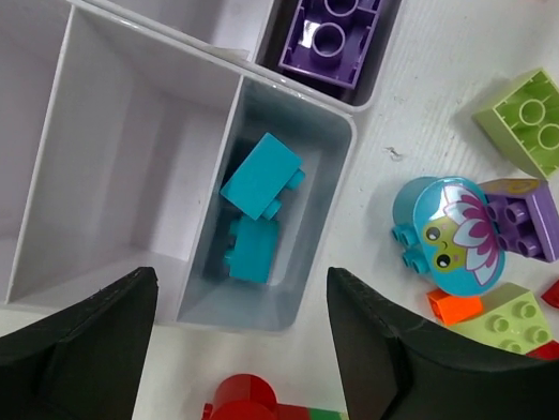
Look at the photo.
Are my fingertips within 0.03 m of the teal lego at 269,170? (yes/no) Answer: No.
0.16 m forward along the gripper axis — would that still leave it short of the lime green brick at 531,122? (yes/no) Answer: No.
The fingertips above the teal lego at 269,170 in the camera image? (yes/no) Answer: No.
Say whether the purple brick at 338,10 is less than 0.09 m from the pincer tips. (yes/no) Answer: No.
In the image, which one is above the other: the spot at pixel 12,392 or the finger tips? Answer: In the image, the finger tips are above the spot at pixel 12,392.
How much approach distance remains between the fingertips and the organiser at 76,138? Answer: Looks like 0.033 m.
